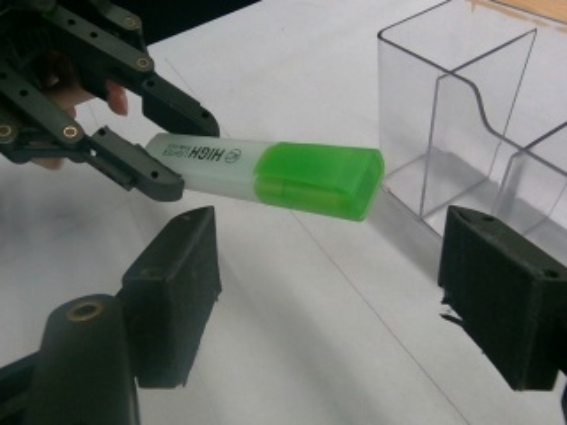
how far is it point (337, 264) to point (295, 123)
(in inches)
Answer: 5.7 in
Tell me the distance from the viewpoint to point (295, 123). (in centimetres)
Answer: 31.9 cm
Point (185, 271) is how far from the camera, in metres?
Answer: 0.076 m
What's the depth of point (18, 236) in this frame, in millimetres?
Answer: 288 mm
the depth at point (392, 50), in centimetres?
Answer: 17.3 cm
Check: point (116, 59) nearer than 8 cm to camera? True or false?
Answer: false
